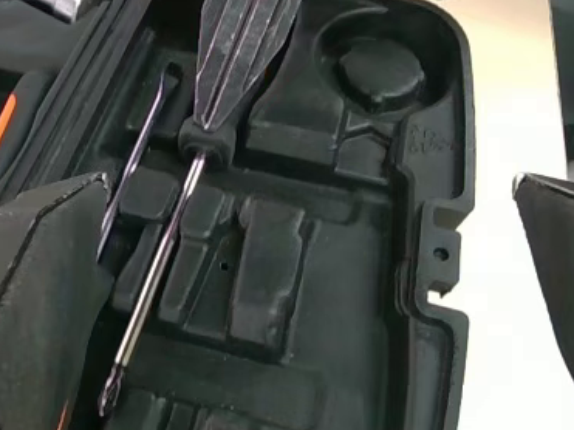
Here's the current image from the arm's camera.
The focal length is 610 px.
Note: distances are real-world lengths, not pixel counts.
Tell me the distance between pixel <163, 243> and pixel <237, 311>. Approx. 1.4 inches
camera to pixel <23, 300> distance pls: Approx. 2.7 inches
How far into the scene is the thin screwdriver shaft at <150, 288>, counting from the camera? Approx. 7.8 inches
